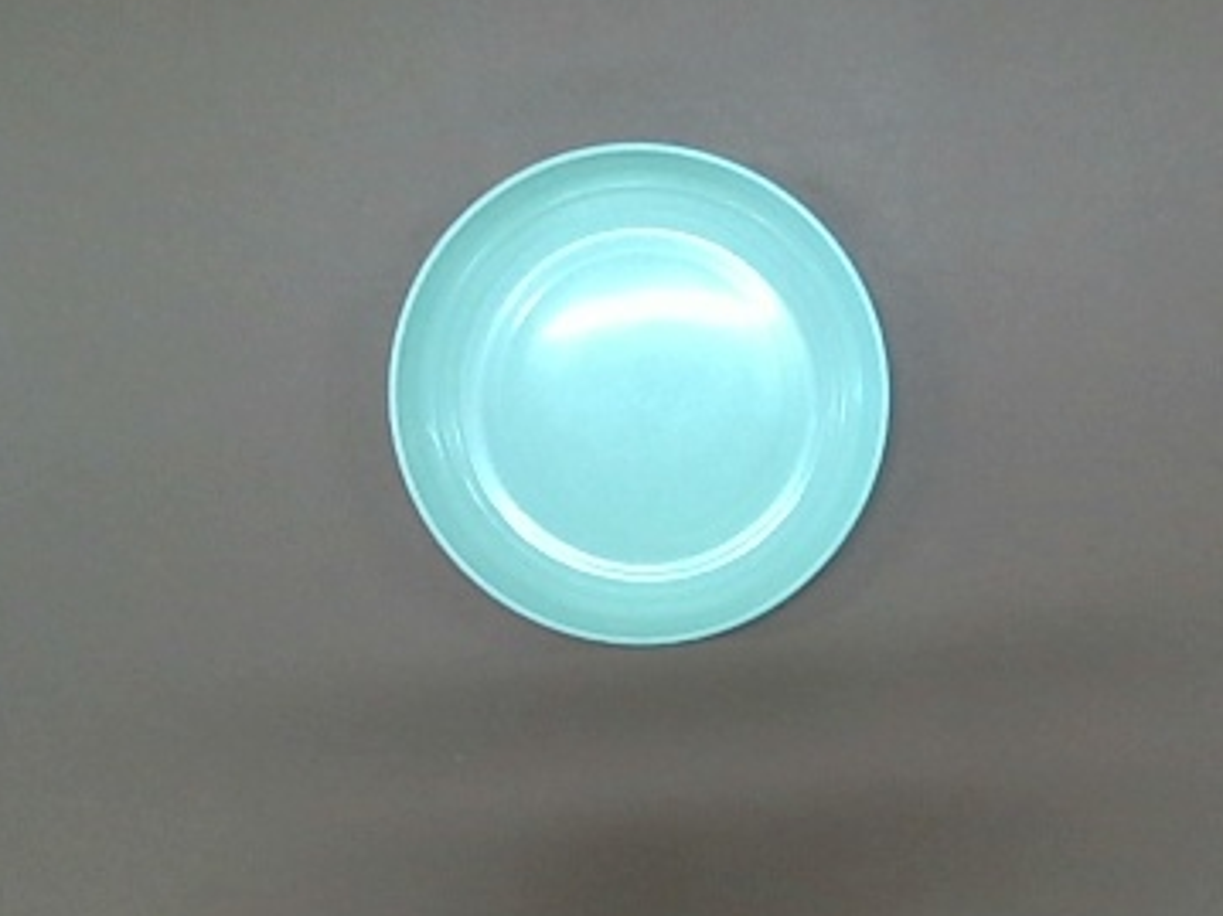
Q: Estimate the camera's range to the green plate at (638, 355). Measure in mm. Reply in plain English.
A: The green plate at (638, 355) sits 540 mm from the camera.
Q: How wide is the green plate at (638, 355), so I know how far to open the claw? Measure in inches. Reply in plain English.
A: Edge to edge, the green plate at (638, 355) spans 7.8 in.
